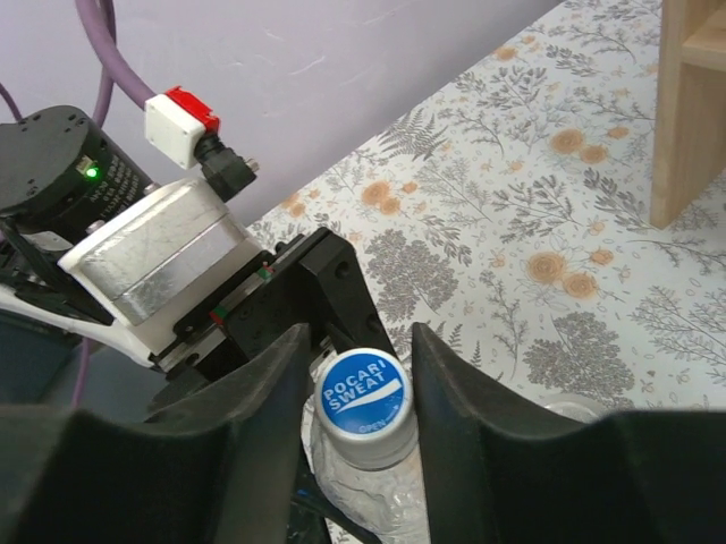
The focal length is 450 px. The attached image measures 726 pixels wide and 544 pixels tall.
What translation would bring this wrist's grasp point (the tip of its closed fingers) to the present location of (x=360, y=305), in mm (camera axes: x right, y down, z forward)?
(0, -6, 49)

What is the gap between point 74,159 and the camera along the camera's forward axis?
0.556ft

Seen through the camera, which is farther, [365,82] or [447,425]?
[365,82]

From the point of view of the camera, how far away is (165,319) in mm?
165

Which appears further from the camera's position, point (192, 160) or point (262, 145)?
point (262, 145)

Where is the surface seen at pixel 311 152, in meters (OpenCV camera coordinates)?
(-0.088, -0.210, 0.750)

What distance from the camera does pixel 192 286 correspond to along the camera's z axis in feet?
0.550

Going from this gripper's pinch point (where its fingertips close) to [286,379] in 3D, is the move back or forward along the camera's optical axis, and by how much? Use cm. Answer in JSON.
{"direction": "back", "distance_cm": 4.6}

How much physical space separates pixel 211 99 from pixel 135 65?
102mm

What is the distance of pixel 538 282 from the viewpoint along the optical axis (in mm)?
477

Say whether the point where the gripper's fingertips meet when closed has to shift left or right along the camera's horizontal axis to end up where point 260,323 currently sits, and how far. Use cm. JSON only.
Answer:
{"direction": "left", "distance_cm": 4.1}

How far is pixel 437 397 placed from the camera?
0.092 metres

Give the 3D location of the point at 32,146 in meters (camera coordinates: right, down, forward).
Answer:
(-0.135, -0.053, 0.180)

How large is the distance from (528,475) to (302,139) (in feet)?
2.406

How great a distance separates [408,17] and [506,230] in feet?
1.220

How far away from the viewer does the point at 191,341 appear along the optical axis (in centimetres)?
17.4

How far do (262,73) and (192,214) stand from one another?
1.920 feet

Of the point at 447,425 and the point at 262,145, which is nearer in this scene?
the point at 447,425

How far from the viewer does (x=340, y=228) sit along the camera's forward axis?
2.165 feet

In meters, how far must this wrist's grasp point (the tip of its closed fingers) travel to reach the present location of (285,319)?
0.056

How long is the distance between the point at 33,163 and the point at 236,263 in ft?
0.291

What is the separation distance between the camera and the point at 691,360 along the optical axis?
37.8cm

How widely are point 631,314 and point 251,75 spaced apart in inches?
22.29

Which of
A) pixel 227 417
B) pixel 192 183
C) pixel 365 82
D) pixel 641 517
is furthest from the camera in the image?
pixel 365 82

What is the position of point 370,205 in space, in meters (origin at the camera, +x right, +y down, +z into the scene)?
(0.010, -0.105, 0.656)

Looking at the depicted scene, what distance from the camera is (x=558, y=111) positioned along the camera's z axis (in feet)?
1.907

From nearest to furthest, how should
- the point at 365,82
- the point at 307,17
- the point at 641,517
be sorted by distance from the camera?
the point at 641,517
the point at 307,17
the point at 365,82
